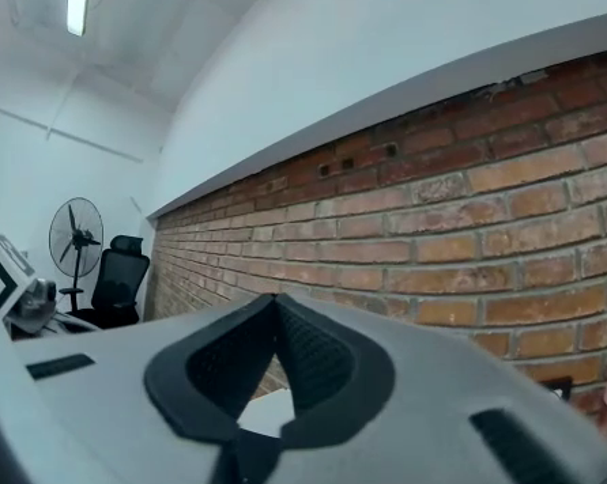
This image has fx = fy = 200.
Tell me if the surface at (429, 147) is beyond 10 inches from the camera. yes
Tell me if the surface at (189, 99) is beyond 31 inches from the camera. yes
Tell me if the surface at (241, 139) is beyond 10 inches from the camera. yes
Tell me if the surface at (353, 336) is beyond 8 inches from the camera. no
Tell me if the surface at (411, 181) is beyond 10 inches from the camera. yes
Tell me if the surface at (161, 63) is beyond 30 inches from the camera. yes
